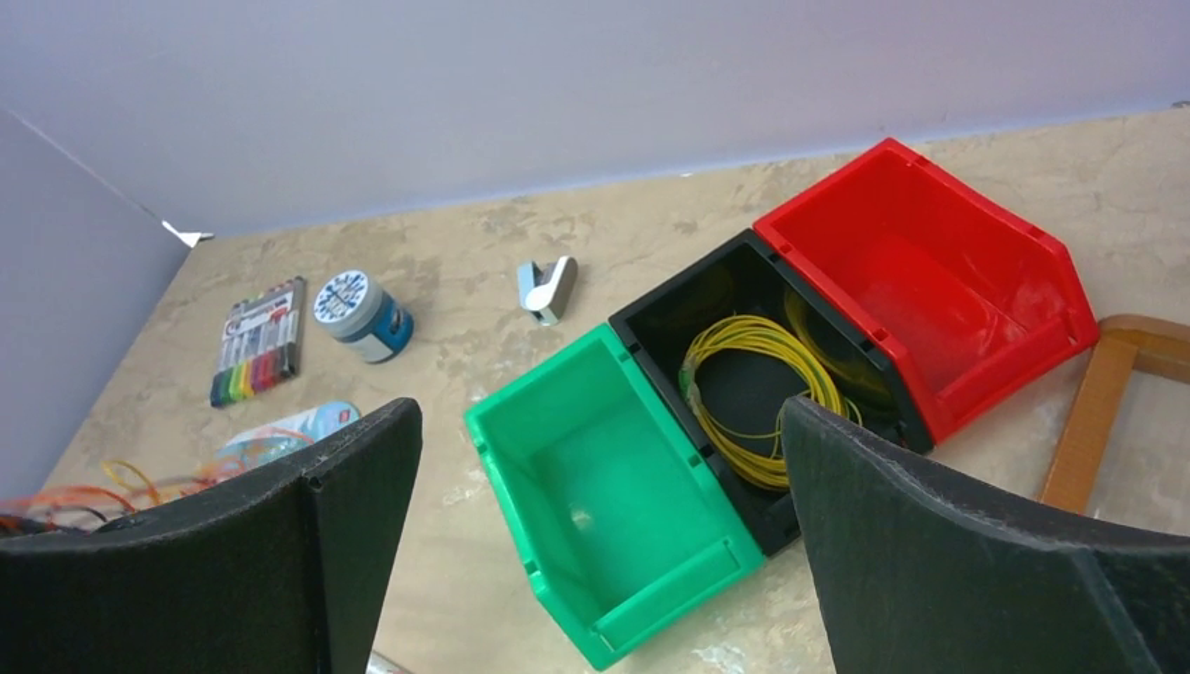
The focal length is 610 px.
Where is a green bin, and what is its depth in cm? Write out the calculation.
Position in the image: (630, 534)
Endpoints: (521, 377), (679, 618)
Apparent size = √((679 - 521)² + (618 - 377)²) = 288 px
Actual size ≈ 18.3 cm
Distance from the camera = focal length × actual size / apparent size = 610 × 18.3 / 288 = 38.8 cm
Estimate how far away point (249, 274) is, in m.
0.75
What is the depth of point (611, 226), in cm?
58.5
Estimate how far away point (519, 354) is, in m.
0.54
